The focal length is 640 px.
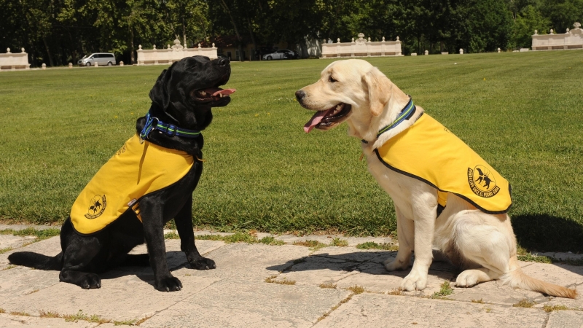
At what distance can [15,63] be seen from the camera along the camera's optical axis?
5903 cm

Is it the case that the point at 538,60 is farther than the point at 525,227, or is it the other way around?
the point at 538,60

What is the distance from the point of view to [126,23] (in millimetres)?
71000

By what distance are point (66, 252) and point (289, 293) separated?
1860 millimetres

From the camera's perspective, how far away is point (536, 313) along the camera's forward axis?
12.9ft

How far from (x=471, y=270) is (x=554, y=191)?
2.73m

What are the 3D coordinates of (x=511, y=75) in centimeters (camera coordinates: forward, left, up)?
(2161, -743, 298)

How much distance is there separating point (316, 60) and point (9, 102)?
3481cm

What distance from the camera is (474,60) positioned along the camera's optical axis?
35.8 meters

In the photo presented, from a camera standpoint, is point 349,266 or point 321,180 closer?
point 349,266

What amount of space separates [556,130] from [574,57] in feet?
80.5

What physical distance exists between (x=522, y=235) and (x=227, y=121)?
9193mm

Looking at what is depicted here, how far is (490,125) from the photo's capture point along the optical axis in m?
11.6

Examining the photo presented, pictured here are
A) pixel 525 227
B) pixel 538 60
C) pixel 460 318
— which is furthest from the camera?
pixel 538 60

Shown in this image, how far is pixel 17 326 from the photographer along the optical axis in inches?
160

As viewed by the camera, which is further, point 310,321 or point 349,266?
point 349,266

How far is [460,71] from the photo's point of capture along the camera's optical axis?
25.1 metres

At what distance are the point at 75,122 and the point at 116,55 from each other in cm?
6811

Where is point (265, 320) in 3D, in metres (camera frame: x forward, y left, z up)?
(4.03, 0.16, -0.98)

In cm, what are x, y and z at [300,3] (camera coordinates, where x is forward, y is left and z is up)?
(7469, -106, 1871)

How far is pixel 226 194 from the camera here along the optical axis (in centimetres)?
748

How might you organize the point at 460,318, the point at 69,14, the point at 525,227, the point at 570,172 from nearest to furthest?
the point at 460,318
the point at 525,227
the point at 570,172
the point at 69,14

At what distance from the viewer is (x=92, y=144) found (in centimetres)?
1175
